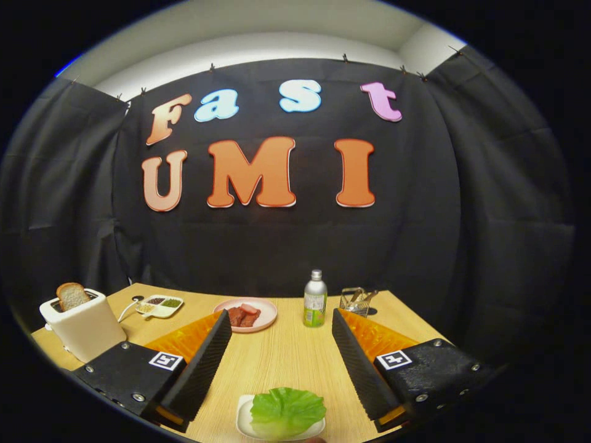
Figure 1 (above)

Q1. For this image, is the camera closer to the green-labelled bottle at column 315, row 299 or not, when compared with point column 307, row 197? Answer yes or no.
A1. Yes

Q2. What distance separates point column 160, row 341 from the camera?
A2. 7.5 centimeters

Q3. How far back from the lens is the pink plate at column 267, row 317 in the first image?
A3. 52.8 centimeters

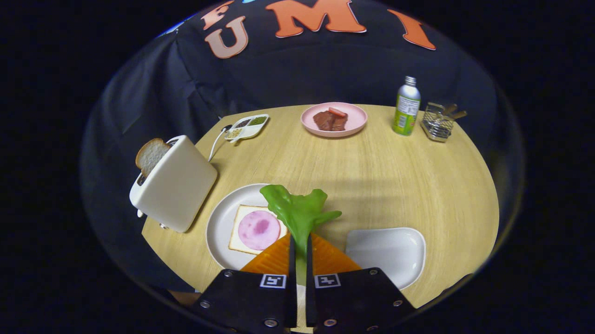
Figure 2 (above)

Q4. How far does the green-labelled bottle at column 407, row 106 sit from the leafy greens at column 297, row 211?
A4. 35.8 centimeters

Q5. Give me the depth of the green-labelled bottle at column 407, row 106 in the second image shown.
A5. 26.6 centimeters

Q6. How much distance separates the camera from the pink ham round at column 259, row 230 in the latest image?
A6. 21.7 centimeters

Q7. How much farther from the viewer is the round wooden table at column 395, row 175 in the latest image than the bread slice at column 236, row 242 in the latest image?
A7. 6.2 centimeters

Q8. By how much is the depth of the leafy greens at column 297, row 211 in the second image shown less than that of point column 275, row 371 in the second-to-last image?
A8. 13.0 centimeters

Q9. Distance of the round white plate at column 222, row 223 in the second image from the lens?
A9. 27.0 centimeters

